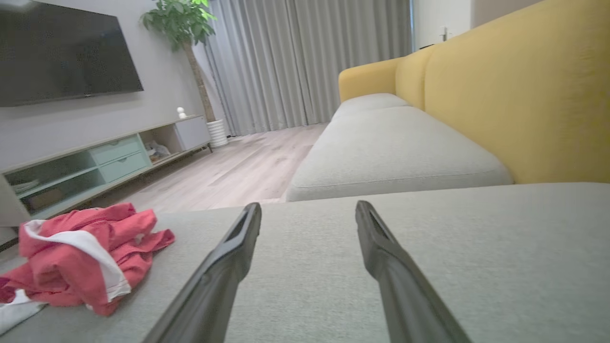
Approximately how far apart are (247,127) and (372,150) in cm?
359.7

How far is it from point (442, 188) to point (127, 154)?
2.389m

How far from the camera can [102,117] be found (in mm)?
2141

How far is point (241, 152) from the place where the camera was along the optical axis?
2789 millimetres

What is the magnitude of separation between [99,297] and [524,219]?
1.696 ft

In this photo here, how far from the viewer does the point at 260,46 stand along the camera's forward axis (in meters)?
3.410

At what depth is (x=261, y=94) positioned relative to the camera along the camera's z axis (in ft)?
12.111

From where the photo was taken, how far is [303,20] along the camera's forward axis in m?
3.156

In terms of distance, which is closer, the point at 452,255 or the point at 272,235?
the point at 452,255

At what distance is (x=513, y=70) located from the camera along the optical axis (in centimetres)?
53.7

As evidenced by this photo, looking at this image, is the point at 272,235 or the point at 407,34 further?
the point at 407,34

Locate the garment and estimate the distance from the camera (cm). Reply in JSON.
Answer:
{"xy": [81, 257], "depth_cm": 25.6}

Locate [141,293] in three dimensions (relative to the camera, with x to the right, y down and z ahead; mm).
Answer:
(-205, 129, 288)

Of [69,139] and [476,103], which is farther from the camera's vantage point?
[69,139]

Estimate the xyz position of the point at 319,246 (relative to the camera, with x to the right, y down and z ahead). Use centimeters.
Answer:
(1.8, 7.3, 30.5)

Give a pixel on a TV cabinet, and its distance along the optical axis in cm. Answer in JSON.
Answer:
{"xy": [95, 162], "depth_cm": 176.8}

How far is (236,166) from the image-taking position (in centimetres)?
223.0

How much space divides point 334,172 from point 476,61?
594 millimetres

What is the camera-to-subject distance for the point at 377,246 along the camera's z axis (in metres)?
0.079
